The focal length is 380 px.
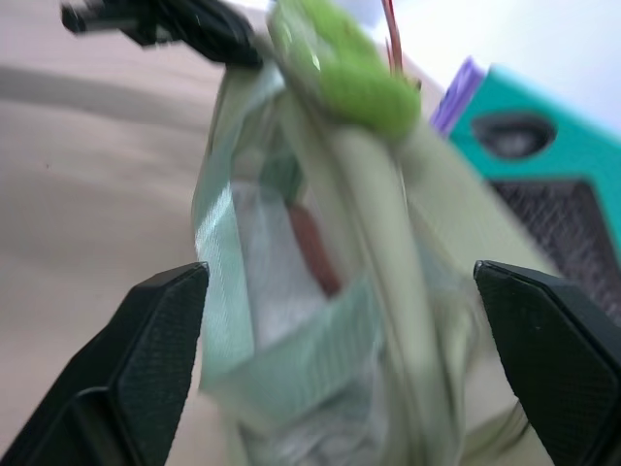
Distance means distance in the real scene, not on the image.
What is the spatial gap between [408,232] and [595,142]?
0.305 meters

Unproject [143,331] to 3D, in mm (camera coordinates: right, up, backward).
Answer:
(-28, -17, -65)

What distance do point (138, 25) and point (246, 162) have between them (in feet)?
0.361

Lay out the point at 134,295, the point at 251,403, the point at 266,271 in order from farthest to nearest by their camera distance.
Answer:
1. the point at 266,271
2. the point at 251,403
3. the point at 134,295

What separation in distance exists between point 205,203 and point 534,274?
0.138 metres

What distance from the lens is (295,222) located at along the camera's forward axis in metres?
0.191

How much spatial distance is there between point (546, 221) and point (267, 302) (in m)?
0.315

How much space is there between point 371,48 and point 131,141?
25.9 centimetres

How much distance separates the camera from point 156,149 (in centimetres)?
33.4

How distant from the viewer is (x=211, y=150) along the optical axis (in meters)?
0.191

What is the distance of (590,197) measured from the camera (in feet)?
1.090

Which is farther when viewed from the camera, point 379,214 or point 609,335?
point 379,214

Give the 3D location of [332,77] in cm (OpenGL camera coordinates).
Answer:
(0.9, 5.0, -12.3)

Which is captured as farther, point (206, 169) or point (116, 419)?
point (206, 169)

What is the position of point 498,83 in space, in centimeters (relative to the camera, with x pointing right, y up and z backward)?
(17.1, 13.2, -33.5)

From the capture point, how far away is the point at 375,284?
106 millimetres

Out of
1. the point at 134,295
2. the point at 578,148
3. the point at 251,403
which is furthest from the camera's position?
the point at 578,148

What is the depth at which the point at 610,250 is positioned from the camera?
1.115ft

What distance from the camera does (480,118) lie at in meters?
0.351

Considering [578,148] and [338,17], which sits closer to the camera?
[338,17]

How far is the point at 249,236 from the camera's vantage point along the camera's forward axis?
17.5 cm

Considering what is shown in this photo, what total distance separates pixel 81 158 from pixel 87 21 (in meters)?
0.127

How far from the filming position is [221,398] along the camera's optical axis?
0.457 feet
